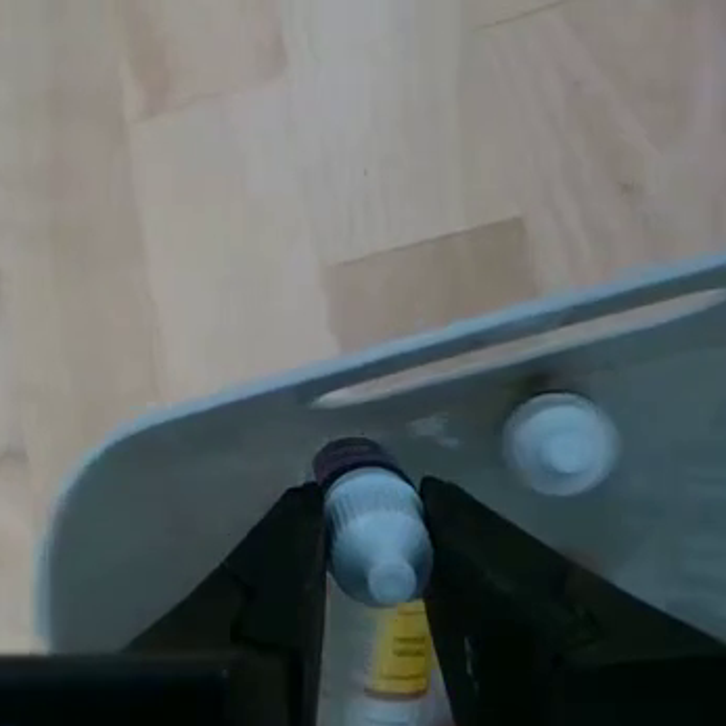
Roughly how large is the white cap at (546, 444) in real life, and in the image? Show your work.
Physical size: about 2.1 cm
Opposite edges: (505, 444), (618, 444)
Apparent size = 618 - 505 = 113 px
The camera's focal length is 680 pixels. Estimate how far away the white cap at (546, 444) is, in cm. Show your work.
Depth = focal length * physical size / apparent size = 680 * 2.1 / 113 = 12.6 cm
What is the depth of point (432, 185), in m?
0.155
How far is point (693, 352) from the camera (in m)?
0.135
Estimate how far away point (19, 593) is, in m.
0.182
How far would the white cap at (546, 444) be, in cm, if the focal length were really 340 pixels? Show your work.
Depth = focal length * physical size / apparent size = 340 * 2.1 / 113 = 6.3 cm
